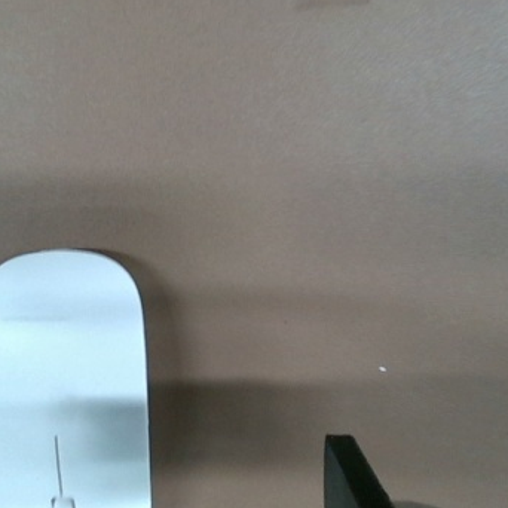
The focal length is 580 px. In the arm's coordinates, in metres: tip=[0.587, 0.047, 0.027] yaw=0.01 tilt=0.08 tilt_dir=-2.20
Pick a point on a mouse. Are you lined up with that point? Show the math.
Mouse: at (61, 406)
Where the gripper would land: (169, 389)
Offset right in the image: about -0.033 m
Offset up in the image: about 0.004 m
Image right, in the arm's axes = (cos(yaw), sin(yaw)) = (cos(0.01), sin(0.01)) = (1.000, 0.010)
Image up, in the arm's axes = (-sin(yaw), cos(yaw)) = (-0.010, 1.000)
Move = offset right * image right + offset up * image up = -0.033 * (1.000, 0.010) + 0.004 * (-0.010, 1.000) = (-0.033, 0.004) m
Target = tip + move = (0.587, 0.047) + (-0.033, 0.004) = (0.554, 0.051) m
Distance to move = sqrt((-0.033)^2 + 0.004^2) = 0.033 m
Lined up (within 0.02 m)? 0.033 >= 0.02, so no
